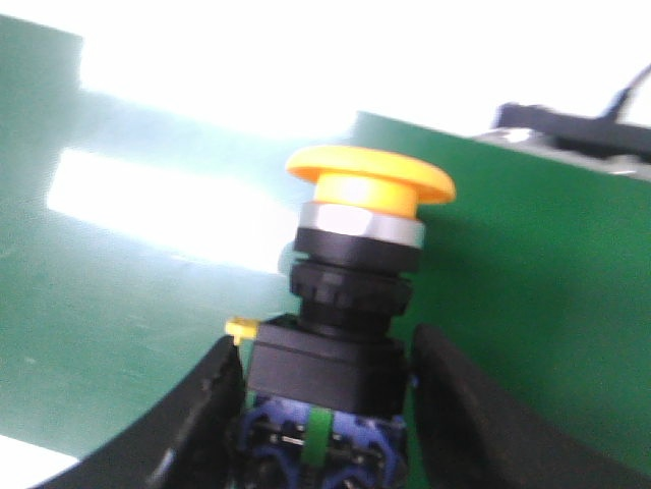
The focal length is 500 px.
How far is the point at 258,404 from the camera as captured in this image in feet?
0.323

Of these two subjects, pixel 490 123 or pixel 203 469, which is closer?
pixel 203 469

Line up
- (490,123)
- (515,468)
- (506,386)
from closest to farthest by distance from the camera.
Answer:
(515,468) < (506,386) < (490,123)

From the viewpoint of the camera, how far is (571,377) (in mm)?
181

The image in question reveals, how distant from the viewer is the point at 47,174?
185 millimetres

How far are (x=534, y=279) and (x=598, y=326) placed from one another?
0.028m

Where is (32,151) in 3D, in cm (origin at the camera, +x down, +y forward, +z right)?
(-3.0, 18.6, -10.7)

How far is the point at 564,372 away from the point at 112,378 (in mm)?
162

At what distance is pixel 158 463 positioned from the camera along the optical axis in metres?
0.067

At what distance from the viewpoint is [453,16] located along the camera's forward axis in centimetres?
25.7

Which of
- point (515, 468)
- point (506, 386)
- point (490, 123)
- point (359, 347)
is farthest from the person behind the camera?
point (490, 123)

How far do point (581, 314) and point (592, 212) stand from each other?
0.121 ft

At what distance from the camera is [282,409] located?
9.7 cm

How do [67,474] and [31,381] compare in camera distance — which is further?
[31,381]

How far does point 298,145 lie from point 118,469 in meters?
0.136

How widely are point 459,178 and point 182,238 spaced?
4.08 inches

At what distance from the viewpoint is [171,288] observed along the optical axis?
0.184m

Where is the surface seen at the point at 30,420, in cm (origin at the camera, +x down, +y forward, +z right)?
(6.8, 18.3, -10.6)

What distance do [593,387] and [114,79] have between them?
20.6cm

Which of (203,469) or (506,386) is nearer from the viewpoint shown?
(203,469)

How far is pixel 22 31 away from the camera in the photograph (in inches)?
7.36

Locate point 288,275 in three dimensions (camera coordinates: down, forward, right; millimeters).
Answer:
(16, 184, -12)

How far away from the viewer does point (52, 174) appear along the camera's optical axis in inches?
7.30
